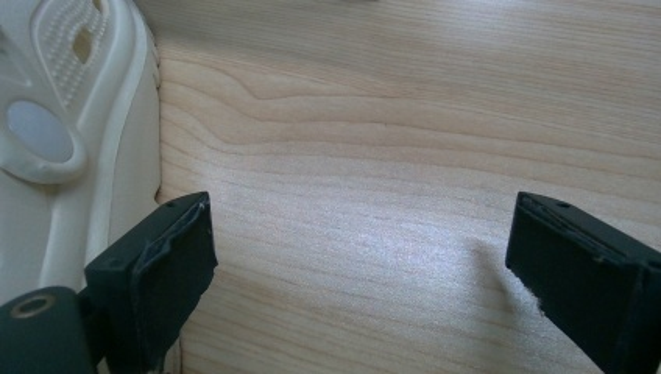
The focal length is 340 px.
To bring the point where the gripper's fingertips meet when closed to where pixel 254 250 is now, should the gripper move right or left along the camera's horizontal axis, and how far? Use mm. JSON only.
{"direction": "left", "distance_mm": 36}

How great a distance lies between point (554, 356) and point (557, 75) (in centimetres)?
10.8

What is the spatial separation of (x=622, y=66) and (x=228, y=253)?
17.3 centimetres

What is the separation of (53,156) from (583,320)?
0.420 feet

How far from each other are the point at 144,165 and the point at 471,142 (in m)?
0.124

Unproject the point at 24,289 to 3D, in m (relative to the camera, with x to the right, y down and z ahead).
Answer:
(-0.065, 0.022, 0.072)

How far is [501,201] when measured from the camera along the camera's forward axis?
0.119 meters

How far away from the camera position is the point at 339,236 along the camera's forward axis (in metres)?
0.120

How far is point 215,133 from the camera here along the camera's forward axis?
145 millimetres

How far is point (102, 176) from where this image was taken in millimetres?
102

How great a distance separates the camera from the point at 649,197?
0.374 ft

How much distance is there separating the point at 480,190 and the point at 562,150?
35 mm

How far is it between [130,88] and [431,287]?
0.136m

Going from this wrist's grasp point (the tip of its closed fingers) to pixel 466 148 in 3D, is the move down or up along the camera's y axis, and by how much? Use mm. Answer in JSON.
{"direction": "up", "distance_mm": 21}

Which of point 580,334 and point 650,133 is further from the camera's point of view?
point 650,133

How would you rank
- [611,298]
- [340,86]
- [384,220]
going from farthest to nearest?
[340,86] → [384,220] → [611,298]

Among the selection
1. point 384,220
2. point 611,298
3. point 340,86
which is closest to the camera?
point 611,298

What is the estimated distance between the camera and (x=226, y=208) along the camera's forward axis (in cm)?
12.9

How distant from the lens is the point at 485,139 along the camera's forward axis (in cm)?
13.0

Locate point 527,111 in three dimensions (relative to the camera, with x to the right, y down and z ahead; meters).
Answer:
(0.078, -0.030, 0.133)

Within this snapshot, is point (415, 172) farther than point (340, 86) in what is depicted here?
No

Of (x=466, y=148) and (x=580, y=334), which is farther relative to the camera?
(x=466, y=148)

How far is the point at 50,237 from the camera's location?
80 millimetres

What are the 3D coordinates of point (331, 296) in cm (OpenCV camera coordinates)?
(0.0, 3.6, 11.1)

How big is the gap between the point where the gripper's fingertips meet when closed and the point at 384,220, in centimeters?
1.4

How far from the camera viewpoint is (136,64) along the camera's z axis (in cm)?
14.5

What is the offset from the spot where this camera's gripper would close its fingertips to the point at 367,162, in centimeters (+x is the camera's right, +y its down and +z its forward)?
(0.5, -1.6, 1.8)
